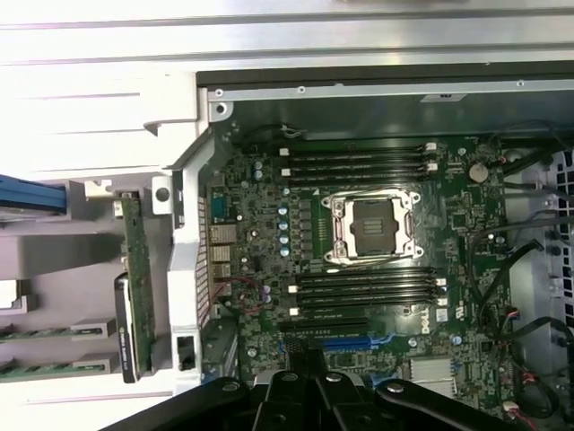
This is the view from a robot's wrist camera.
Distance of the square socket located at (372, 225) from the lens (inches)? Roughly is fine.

14 in or so.

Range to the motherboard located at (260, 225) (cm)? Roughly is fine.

Roughly 36 cm.

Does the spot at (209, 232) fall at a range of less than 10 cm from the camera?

no

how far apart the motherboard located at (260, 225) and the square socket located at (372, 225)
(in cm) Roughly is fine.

I get 11 cm.

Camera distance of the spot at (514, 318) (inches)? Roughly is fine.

14 in, roughly.

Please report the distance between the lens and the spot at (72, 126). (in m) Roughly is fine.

The camera is 0.38 m from the spot at (72, 126).

